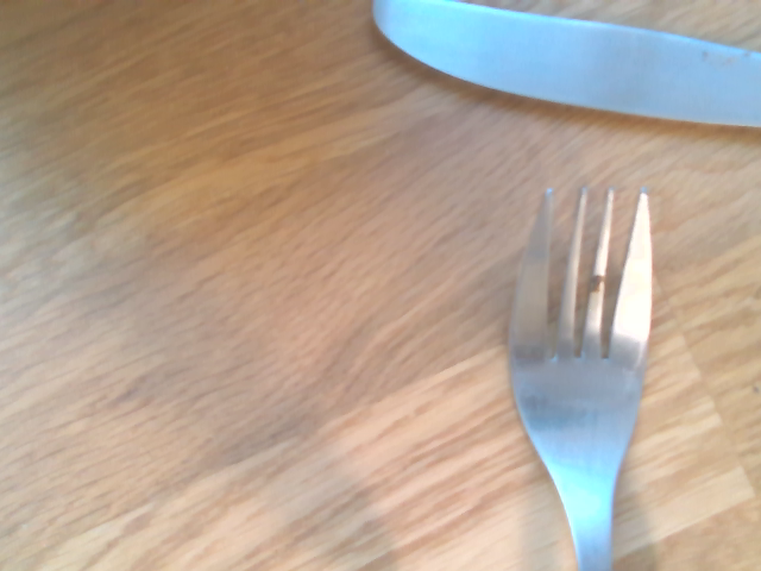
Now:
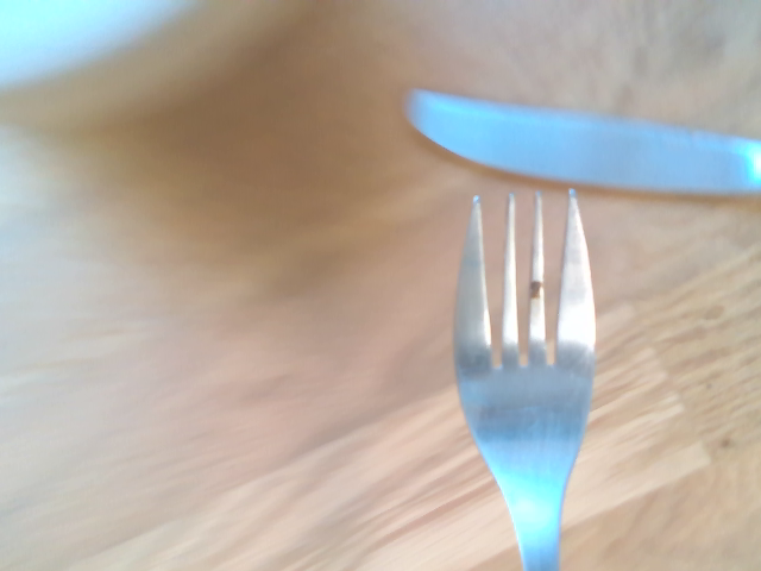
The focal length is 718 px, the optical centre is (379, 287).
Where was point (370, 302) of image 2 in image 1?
[295, 268]
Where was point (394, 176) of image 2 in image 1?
[332, 90]
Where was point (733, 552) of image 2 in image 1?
out of view
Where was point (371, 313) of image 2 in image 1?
[297, 283]
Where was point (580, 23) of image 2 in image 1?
out of view
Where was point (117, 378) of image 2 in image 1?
out of view
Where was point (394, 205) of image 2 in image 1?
[331, 130]
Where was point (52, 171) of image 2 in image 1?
out of view
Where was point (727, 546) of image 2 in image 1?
out of view
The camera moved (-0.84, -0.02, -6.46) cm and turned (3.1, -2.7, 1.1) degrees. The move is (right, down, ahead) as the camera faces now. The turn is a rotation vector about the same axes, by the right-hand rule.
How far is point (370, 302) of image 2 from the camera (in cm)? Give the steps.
In image 1: (295, 268)
Lens distortion: small
Corrected for the turn = (295, 268) rotated by (-3.1, 2.7, -1.1) degrees = (329, 308)
Disparity in x = 329 - 370 = -41 px
Pixels from centre = 329 - 379 = -50 px
Depth = (focal length × move right - pixels from centre × move ahead) / disparity = (718 × (-0.84) - (-50) × (-6.46)) / (-41) = (-603.12 - 323) / (-41) = -926.12 / (-41) = 22.6 cm
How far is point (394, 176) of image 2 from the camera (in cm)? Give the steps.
In image 1: (332, 90)
Lens distortion: small
Corrected for the turn = (332, 90) rotated by (-3.1, 2.7, -1.1) degrees = (363, 132)
Disparity in y = 132 - 176 = -44 px
Pixels from centre = 132 - 287 = -155 px
Depth = (focal length × move down - pixels from centre × move ahead) / disparity = (718 × (-0.02) - (-155) × (-6.46)) / (-44) = (-14.36 - 1001.3) / (-44) = -1015.66 / (-44) = 23.1 cm
